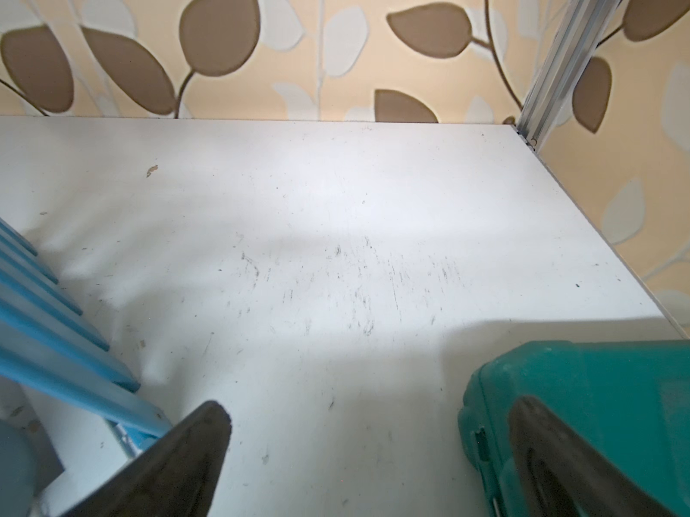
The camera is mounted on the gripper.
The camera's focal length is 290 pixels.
Pixel (499, 376) — depth?

13.2 cm.

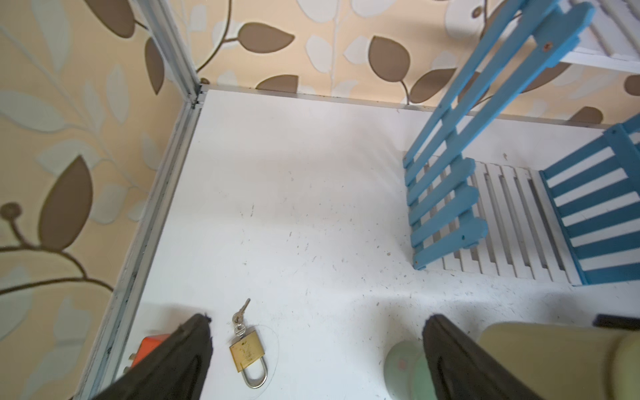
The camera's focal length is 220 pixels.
Pixel (562, 30) — depth?

17.0 cm.

